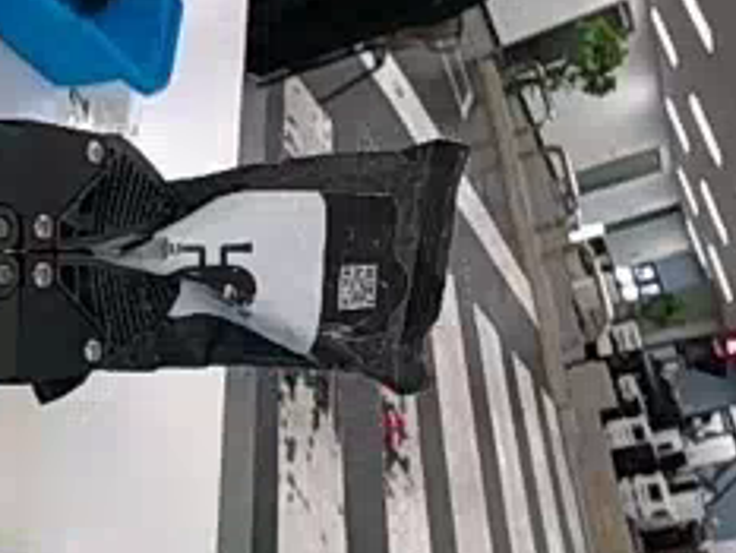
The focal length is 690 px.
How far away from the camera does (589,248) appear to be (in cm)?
777.2

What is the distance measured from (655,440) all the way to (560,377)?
6.363ft

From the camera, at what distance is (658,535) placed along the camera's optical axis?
7352mm

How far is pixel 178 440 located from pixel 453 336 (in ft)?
11.759

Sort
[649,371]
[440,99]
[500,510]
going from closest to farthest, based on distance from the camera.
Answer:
[500,510]
[440,99]
[649,371]

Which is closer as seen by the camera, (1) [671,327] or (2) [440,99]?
(2) [440,99]

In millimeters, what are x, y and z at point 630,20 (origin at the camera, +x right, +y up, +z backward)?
(2709, 2644, -6859)

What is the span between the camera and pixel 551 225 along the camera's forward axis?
7.445 metres

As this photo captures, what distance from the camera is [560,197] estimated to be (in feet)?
24.772

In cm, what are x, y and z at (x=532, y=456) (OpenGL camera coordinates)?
(117.7, -128.5, -491.3)

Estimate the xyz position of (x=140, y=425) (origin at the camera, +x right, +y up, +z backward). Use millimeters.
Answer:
(-154, -101, -475)

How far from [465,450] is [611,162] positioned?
195.20 inches

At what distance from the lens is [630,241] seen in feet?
25.453

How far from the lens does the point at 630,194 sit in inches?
298.82

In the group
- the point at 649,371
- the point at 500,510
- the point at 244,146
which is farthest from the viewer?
the point at 649,371

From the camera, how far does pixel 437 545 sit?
2.901m

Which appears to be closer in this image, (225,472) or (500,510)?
(225,472)

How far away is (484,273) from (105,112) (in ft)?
16.089

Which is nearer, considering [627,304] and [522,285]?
[522,285]

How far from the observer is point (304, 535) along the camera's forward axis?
6.615ft

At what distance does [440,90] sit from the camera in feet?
18.911

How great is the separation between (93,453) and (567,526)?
5536 mm

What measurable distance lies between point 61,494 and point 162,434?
0.311ft
